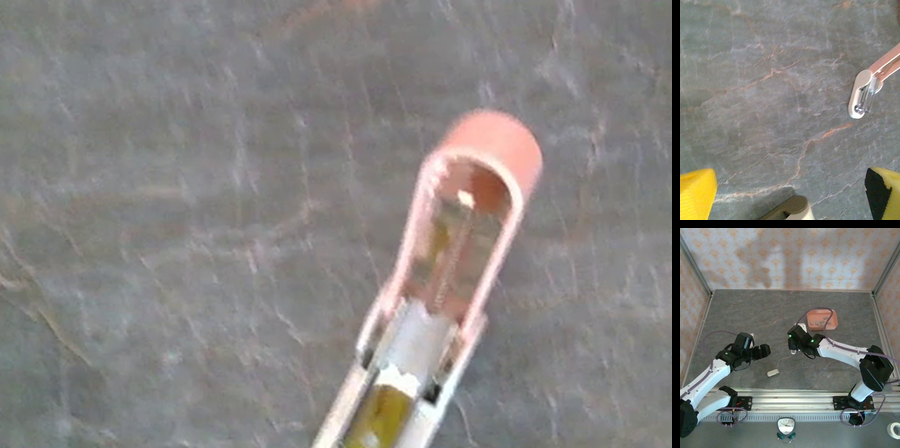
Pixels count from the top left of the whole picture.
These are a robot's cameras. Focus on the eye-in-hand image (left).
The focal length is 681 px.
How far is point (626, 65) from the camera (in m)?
0.200
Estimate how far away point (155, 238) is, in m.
0.213
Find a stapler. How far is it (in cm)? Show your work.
Location: (419, 339)
Opposite edges: (375, 298), (478, 338)
Size in pixels = sqrt((478 - 375)^2 + (338 - 298)^2) = 110 px
Physical size: about 2.8 cm
Distance from the camera = focal length * physical size / size in pixels = 681 * 2.8 / 110 = 17.3 cm
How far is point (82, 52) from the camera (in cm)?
22.8
